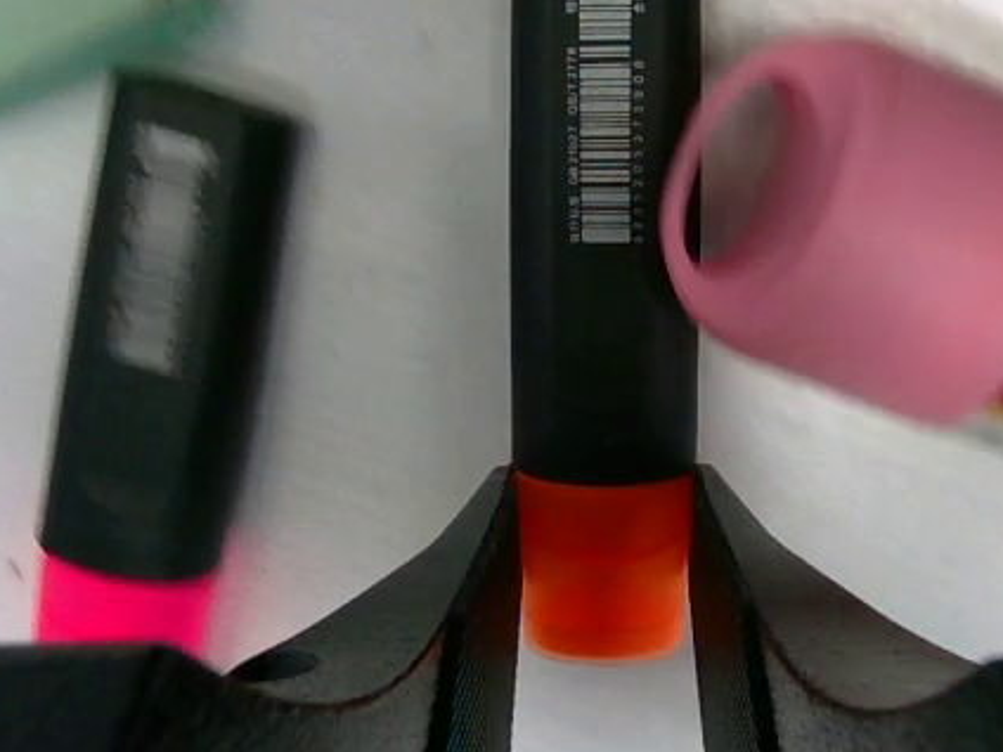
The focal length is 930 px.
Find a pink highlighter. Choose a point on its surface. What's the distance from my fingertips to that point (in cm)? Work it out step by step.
Where the fingertips would meet: pixel (608, 464), depth ~ 14.9 cm
Pink highlighter: pixel (185, 225), depth ~ 12.3 cm
Forward = object depth - fingertip depth = 12.3 - 14.9 = -2.6 cm
Right of the fingertips ~ -5.6 cm
Down from the fingertips ~ -3.5 cm
Straight-line distance = sqrt(forward**2 + right**2 + down**2) = sqrt((-2.6)**2 + (-5.6)**2 + (-3.5)**2) = 7.1 cm
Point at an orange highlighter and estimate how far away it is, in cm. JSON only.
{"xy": [606, 5], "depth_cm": 11.4}
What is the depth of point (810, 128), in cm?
10.0
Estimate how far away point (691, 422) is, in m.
0.133
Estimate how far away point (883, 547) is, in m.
0.158
